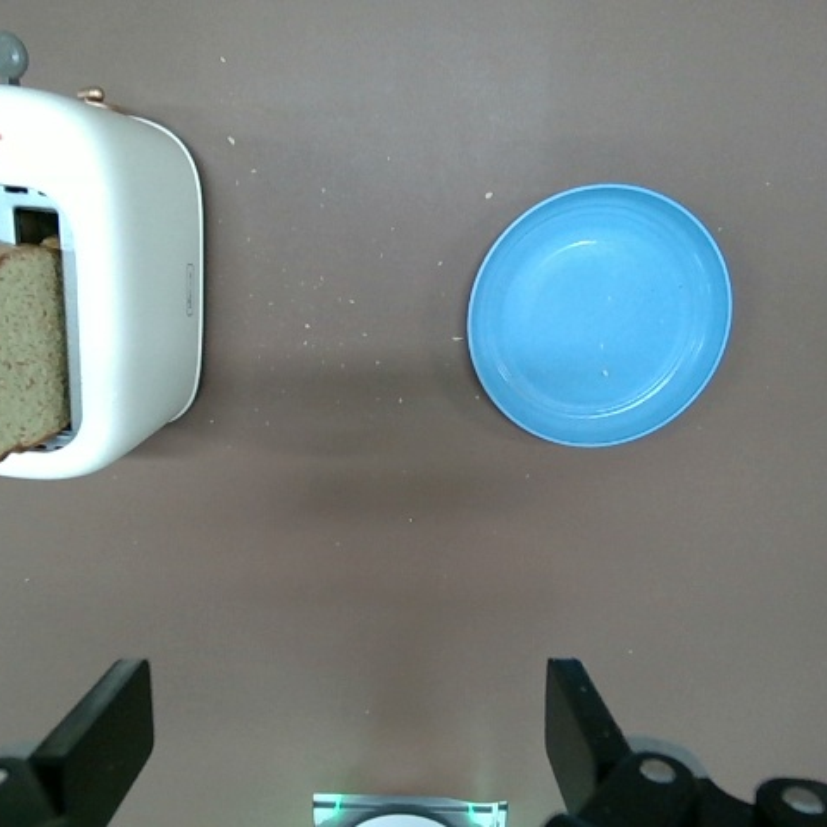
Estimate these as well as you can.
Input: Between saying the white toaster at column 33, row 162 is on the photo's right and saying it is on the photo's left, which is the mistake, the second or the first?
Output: The first
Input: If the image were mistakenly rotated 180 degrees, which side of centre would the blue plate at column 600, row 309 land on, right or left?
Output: Left
